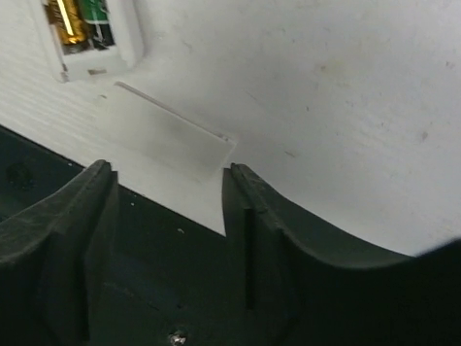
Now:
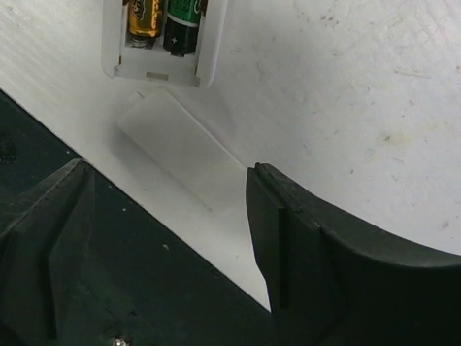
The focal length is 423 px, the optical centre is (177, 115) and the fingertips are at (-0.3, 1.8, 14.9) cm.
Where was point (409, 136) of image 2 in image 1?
[341, 60]
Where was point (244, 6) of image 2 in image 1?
out of view
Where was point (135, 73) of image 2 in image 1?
[80, 74]
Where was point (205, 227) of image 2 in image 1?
[202, 201]
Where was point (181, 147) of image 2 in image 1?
[153, 131]
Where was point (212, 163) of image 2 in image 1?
[182, 137]
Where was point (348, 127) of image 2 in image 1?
[284, 69]
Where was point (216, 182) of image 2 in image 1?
[192, 152]
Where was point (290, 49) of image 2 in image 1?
[202, 19]
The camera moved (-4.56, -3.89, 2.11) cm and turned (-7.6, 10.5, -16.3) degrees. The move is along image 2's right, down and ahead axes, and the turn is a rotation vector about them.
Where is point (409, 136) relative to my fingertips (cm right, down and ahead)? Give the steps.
Match in image 1: (341, 60)
Lens distortion: small
With the camera's turn undone = (341, 60) rotated by (7.6, -10.5, 16.3) degrees = (276, 43)
Parallax in x = 276 - 409 = -133 px
Pixels from centre = 276 - 177 = 99 px
Depth = (focal length * move right - pixels from centre * move ahead) / parallax = (423 * (-4.56) - 99 * 2.11) / (-133) = (-1928.88 - 208.89) / (-133) = -2137.77 / (-133) = 16.1 cm
Right of the camera = (x - centre x) * depth / focal length = (409 - 177) * 16.1 / 423 = 8.8 cm
Down from the camera = (y - centre y) * depth / focal length = (136 - 115) * 16.1 / 423 = 0.8 cm
From the fingertips = (right, down, depth) - fingertips = (8.8, 0.8, 16.1) - (-0.3, 1.8, 14.9) = (9.1, -1.0, 1.2) cm
If I closed now, would that point be between the fingertips? no
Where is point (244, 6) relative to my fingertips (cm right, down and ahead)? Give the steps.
Match in image 1: out of view, so can't triangulate
Estimated depth ~ 13.9 cm
Right of the camera = (x - centre x) * depth / focal length = (244 - 177) * 13.9 / 423 = 2.2 cm
Down from the camera = (y - centre y) * depth / focal length = (6 - 115) * 13.9 / 423 = -3.6 cm
From the fingertips = (right, down, depth) - fingertips = (2.2, -3.6, 13.9) - (-0.3, 1.8, 14.9) = (2.5, -5.4, -1.0) cm
If I closed now, would that point be between the fingertips? no
